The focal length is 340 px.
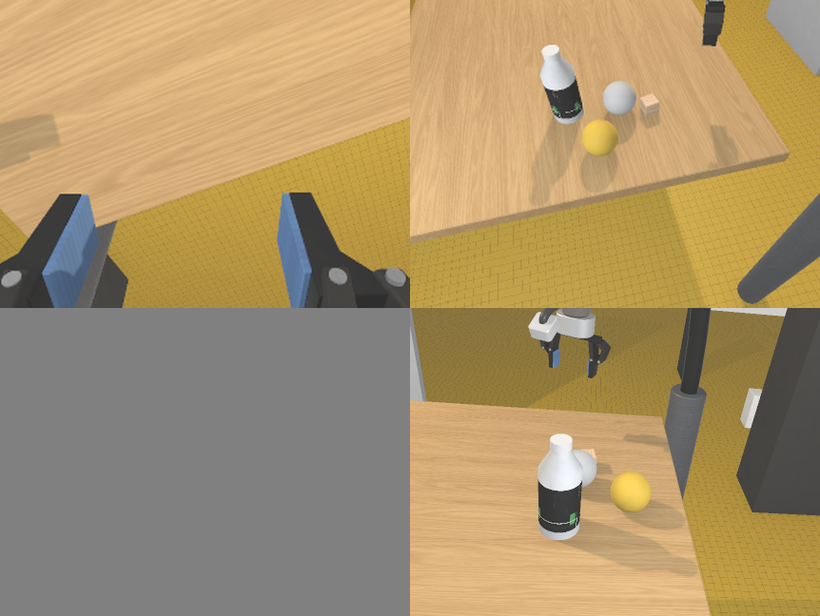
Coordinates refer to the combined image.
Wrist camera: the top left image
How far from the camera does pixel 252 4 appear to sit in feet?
0.700

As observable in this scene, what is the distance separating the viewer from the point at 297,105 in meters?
0.253

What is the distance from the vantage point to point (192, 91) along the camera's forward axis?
247mm

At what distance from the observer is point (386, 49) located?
229mm

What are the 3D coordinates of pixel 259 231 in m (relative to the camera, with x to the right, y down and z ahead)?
(0.240, 0.328, 1.507)

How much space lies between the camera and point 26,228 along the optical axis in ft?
1.057

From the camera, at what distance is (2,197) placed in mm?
302

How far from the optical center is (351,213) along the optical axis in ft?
4.755

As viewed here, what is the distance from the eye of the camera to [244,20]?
219 millimetres

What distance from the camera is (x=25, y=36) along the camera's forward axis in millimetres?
226

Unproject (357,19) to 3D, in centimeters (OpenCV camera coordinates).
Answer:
(10.2, -9.0, 21.8)
